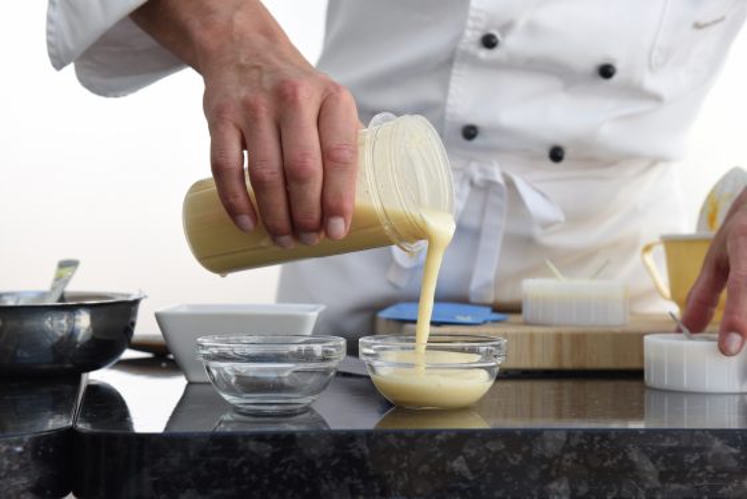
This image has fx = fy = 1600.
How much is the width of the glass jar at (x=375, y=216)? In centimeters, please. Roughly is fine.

Best guess: 8 centimeters.

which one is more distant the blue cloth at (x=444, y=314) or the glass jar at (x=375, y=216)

The blue cloth is more distant.

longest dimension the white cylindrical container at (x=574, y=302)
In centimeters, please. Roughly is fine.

Roughly 9 centimeters at its longest.

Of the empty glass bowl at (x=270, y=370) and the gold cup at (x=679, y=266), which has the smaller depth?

The empty glass bowl, I think.

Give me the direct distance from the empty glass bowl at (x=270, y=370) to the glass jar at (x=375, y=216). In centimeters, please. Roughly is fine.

Somewhere around 12 centimeters.

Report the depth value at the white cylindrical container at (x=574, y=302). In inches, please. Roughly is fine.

Around 53 inches.

